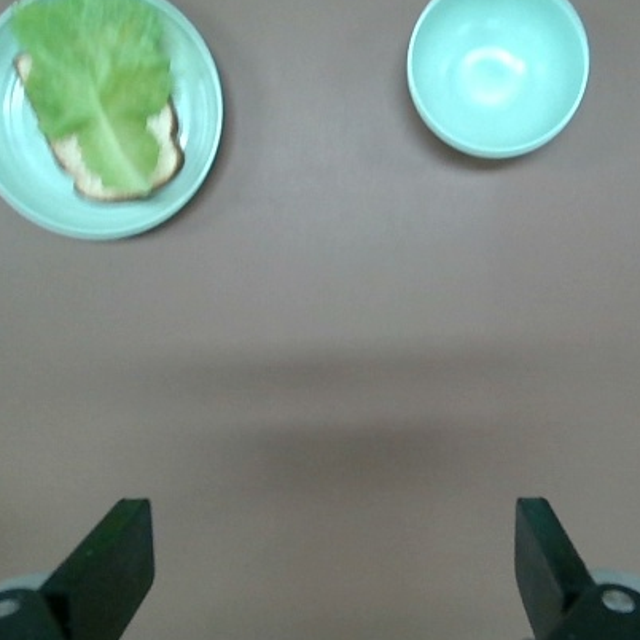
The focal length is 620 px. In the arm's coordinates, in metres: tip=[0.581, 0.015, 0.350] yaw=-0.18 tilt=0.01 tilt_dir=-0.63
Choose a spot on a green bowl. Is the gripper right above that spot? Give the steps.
Green bowl: at (499, 48)
Where the gripper would land: (357, 313)
Error right in the picture ≈ 0.118 m
Error up in the picture ≈ 0.215 m
Picture right, in the arm's axes = (cos(yaw), sin(yaw)) = (cos(-0.18), sin(-0.18)) = (0.984, -0.179)
Picture up, in the arm's axes = (-sin(yaw), cos(yaw)) = (0.179, 0.984)
Move = error right · picture right + error up · picture up = 0.118 · (0.984, -0.179) + 0.215 · (0.179, 0.984) = (0.155, 0.190) m
Target = tip + move = (0.581, 0.015) + (0.155, 0.190) = (0.736, 0.205) m
Distance to move = √(0.155² + 0.190²) = 0.245 m
Lined up (within 0.02 m)? 0.245 ≥ 0.02, so no
